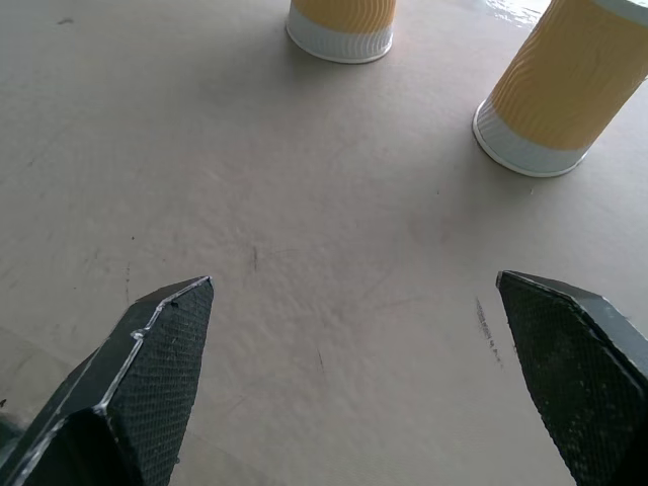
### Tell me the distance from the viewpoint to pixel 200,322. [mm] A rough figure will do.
Approximately 92 millimetres.

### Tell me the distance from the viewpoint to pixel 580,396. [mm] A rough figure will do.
Approximately 69 millimetres.

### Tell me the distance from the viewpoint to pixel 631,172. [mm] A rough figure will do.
Approximately 218 millimetres.

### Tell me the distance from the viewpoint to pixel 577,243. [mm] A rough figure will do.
Approximately 191 millimetres.

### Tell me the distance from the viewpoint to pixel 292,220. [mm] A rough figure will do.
Approximately 184 millimetres.

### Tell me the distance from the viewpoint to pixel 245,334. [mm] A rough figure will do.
Approximately 154 millimetres.

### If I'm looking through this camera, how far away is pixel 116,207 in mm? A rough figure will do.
Approximately 180 millimetres.

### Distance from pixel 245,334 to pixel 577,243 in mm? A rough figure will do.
Approximately 161 millimetres.

